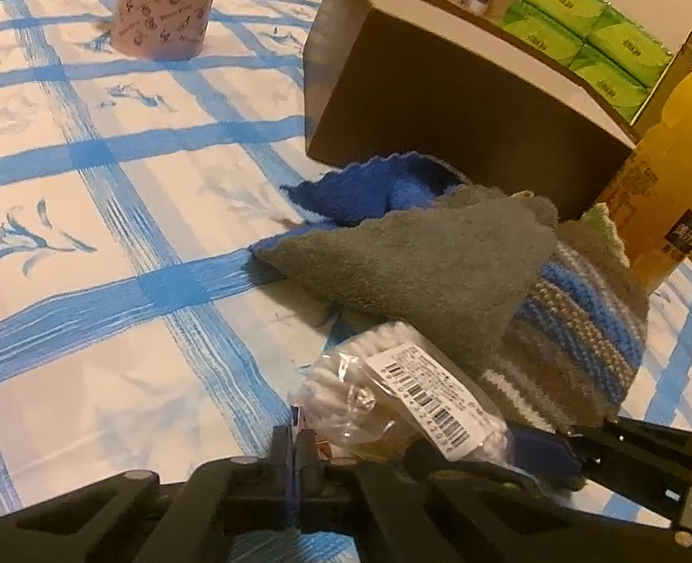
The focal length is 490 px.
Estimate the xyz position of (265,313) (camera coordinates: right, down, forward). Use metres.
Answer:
(-0.038, 0.015, 0.227)

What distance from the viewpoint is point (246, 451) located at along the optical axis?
176 mm

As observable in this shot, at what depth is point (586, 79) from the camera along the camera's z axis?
0.667 m

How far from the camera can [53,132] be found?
0.254m

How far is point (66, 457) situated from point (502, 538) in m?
0.148

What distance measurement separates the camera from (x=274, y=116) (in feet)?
1.190

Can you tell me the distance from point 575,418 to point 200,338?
19.5 centimetres

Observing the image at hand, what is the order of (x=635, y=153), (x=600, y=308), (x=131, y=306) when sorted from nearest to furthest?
(x=131, y=306) → (x=600, y=308) → (x=635, y=153)

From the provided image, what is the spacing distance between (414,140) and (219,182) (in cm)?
13.9

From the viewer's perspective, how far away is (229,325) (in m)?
0.214

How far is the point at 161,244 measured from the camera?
0.754ft

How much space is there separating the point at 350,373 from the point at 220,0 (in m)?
0.567

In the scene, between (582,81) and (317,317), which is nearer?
(317,317)

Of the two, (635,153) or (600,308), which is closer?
(600,308)

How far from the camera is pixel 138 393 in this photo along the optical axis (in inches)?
6.80

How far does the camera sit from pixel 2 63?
0.284 metres

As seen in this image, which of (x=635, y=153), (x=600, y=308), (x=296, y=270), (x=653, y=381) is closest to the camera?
(x=296, y=270)

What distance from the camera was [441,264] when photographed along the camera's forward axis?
0.238 m

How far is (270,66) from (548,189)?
277mm

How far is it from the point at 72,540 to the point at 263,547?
0.365ft

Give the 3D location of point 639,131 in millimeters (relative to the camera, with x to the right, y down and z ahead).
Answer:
(477, -248, 654)

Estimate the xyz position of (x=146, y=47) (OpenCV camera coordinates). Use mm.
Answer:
(-164, -205, 357)

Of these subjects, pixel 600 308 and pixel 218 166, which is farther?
pixel 218 166
